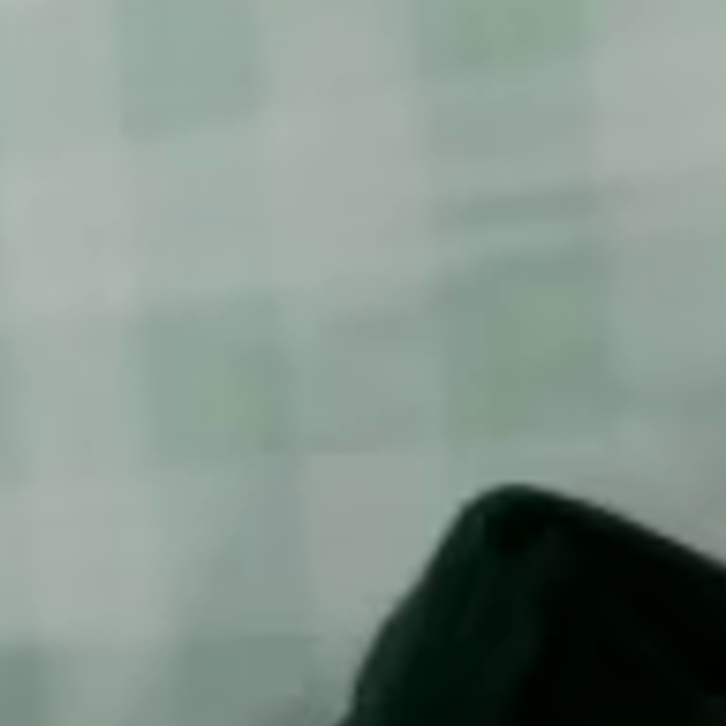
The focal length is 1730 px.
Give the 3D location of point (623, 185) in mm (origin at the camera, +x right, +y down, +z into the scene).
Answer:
(55, -37, 364)

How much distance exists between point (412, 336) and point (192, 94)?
8.3cm

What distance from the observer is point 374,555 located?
391 mm

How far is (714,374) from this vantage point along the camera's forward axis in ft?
1.163

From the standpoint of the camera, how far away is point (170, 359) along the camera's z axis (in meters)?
0.415

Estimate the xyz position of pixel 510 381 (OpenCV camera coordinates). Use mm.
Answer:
(32, 4, 375)

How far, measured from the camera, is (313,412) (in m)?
0.398

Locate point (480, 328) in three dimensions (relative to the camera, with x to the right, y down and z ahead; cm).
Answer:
(2.6, -0.7, 37.9)

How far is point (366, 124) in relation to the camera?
0.394m

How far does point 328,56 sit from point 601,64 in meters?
0.066

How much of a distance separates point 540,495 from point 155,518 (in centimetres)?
10.2

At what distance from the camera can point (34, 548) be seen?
0.434 m

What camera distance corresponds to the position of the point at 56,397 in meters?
0.431

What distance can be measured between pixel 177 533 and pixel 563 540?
100mm

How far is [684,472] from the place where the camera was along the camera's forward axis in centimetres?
35.8

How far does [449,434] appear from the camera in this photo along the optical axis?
38.3 cm

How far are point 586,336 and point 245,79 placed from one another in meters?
0.105

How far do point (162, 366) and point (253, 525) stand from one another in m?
0.045
